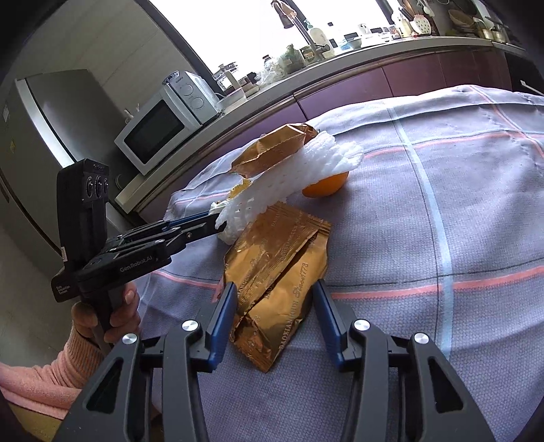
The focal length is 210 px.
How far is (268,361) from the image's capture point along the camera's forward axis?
106mm

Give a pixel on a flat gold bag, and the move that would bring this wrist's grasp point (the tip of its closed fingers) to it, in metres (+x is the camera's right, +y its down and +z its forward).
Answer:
(275, 272), offset (0.000, -0.013, 0.003)

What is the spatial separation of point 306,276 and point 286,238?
3.4 centimetres

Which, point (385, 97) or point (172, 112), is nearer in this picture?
point (385, 97)

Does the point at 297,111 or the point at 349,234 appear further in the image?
the point at 297,111

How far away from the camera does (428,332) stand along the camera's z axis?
2.91 inches

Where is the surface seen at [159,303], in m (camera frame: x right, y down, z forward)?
(-0.135, 0.081, 0.213)

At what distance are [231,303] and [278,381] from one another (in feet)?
0.178

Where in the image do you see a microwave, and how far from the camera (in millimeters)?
(159, 125), 687 millimeters

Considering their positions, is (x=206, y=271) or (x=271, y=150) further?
(x=206, y=271)

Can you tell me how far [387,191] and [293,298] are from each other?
0.112 metres

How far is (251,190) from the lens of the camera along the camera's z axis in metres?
0.156

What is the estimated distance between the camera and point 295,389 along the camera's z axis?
0.091 metres

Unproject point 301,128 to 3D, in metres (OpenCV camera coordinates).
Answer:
(0.020, -0.077, 0.134)

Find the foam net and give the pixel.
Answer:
(292, 173)

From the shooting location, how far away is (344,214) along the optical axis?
0.159 metres

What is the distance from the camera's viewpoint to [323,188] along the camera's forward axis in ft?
0.537

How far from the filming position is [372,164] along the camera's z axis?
7.07 inches

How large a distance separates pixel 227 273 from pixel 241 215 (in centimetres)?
4.8

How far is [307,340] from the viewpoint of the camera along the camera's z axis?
0.109 m
